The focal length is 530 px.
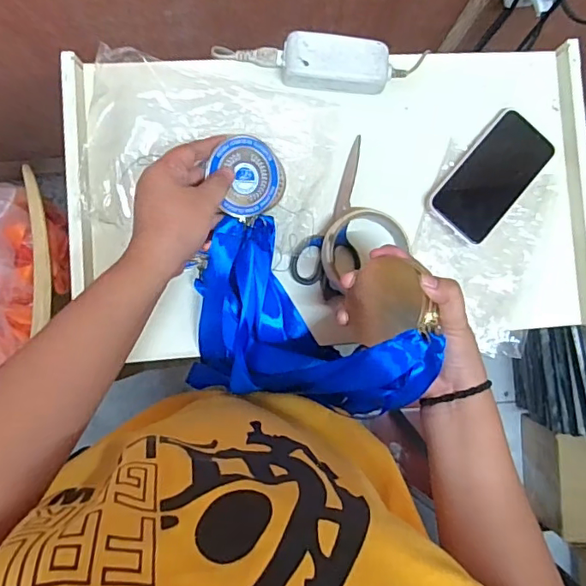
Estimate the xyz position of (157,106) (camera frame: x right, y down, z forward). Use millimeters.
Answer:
(-130, -181, 512)

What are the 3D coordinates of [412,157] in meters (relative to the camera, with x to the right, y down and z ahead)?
(0.126, -0.143, 0.540)

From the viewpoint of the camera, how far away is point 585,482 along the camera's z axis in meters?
1.203

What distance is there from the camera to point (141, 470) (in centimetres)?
32.2

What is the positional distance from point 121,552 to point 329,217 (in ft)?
1.179

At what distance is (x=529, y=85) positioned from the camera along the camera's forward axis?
1.788ft

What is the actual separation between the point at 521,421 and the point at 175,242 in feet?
4.136

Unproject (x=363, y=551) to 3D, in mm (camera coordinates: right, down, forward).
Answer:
(33, 116, 244)

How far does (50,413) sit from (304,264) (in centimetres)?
26.1

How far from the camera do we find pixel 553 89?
54.4 cm

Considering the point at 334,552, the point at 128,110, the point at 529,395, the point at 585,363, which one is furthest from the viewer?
the point at 529,395

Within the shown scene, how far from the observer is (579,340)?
3.629ft

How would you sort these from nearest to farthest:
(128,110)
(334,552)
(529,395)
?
(334,552) → (128,110) → (529,395)

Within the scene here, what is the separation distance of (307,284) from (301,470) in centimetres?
24.2

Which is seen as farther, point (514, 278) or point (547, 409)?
point (547, 409)

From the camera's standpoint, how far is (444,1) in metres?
0.739

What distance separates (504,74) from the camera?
0.544 meters

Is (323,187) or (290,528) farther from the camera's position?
(323,187)

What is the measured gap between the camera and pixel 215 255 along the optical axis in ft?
1.580

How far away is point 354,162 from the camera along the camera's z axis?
536 millimetres

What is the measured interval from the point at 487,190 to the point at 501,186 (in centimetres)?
1.4

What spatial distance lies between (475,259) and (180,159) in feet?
1.005

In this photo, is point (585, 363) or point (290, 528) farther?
point (585, 363)
